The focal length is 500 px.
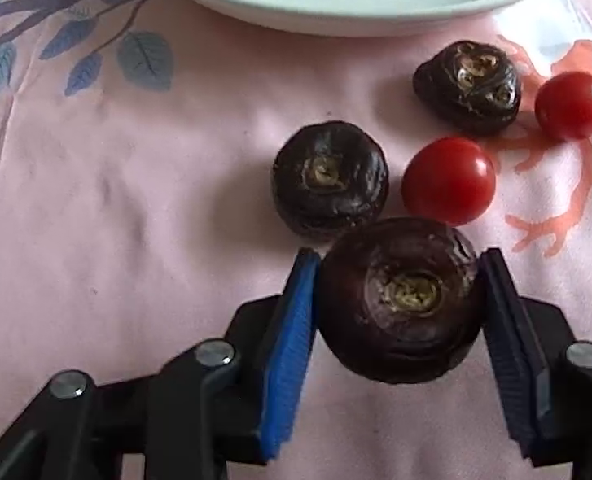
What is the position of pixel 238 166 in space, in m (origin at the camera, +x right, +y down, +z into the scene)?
(-0.022, -0.028, 0.191)

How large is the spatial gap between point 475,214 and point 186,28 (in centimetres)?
16.1

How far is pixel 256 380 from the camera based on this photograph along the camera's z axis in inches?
3.23

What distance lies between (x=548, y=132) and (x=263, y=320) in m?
0.15

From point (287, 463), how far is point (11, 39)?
250 mm

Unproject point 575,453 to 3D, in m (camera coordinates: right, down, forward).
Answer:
(0.040, 0.036, 0.064)

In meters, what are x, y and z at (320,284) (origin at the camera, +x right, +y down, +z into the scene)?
(0.005, 0.010, 0.116)

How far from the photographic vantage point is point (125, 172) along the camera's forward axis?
0.19 metres

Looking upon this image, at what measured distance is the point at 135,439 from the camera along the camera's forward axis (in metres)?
0.08

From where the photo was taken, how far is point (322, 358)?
159 millimetres

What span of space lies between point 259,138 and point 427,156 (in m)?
0.07

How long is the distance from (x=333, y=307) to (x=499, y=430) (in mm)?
77

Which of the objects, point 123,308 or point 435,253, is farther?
point 123,308

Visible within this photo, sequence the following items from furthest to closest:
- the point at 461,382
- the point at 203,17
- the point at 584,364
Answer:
the point at 203,17 → the point at 461,382 → the point at 584,364

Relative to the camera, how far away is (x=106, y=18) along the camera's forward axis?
0.23 metres

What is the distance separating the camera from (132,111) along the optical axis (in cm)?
20.5

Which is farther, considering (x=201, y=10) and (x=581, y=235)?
(x=201, y=10)

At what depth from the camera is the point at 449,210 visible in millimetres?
158

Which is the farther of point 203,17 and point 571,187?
point 203,17

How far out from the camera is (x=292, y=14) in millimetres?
175

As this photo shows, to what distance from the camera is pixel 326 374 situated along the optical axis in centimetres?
15.6

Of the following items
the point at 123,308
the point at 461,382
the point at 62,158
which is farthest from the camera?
the point at 62,158

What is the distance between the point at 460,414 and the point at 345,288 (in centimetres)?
6.8
